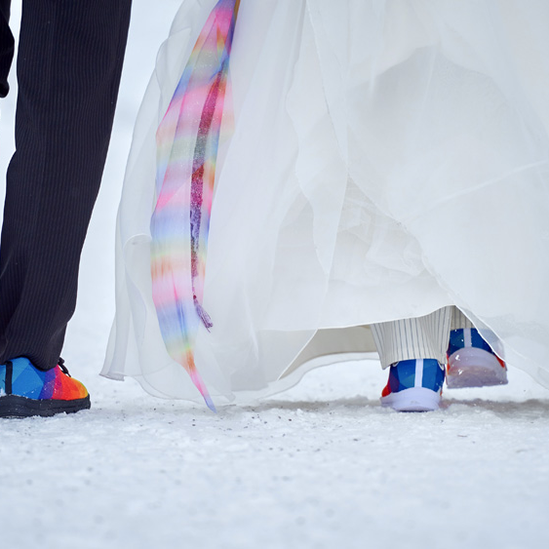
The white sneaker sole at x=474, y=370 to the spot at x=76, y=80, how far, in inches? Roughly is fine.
30

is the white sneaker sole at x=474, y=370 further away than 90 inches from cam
nope

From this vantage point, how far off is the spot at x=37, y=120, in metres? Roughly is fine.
1.06

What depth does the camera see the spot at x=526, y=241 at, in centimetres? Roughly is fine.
99

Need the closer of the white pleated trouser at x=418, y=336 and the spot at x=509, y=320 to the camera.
spot at x=509, y=320

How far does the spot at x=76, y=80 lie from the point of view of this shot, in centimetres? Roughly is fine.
107

